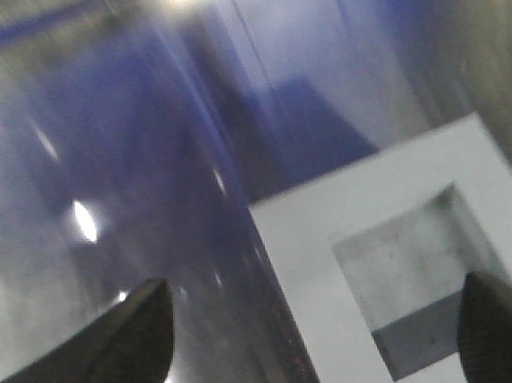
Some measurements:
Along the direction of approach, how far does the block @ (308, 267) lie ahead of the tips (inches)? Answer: 1.8 inches
